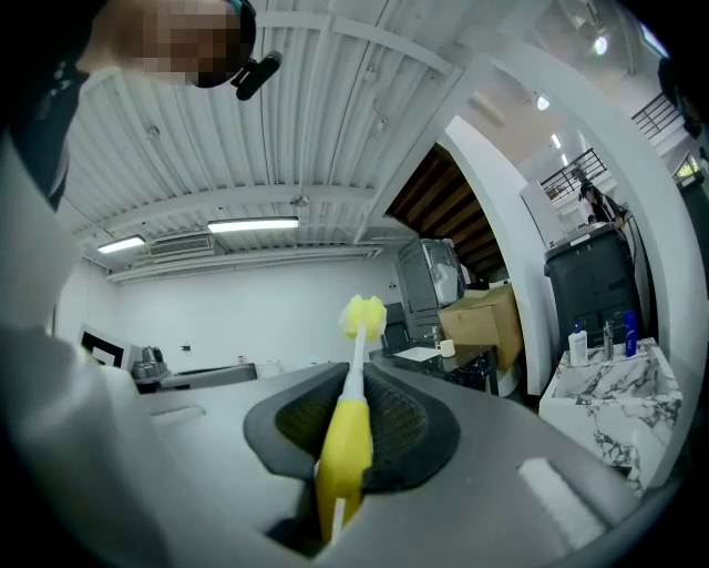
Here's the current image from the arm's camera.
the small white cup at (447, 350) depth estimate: 0.93 meters.
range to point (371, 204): 2.20 meters.
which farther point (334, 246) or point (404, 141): Point (334, 246).
